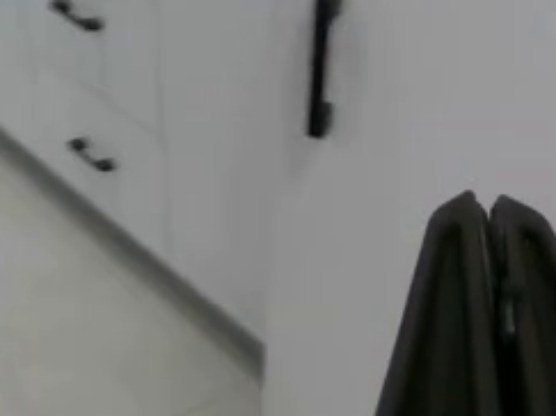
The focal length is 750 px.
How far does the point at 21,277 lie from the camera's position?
116.0 centimetres

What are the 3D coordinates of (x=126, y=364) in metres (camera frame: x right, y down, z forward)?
(-0.188, 0.203, 1.009)

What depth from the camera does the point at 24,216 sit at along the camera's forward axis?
128.8cm

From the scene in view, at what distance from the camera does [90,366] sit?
1.009 metres

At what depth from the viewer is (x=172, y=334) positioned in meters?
1.053

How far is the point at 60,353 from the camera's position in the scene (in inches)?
40.73

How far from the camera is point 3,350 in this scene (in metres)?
1.044

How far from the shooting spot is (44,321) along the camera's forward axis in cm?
108.5

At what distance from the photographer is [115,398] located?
0.963 metres

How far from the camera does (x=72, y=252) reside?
1.207 m
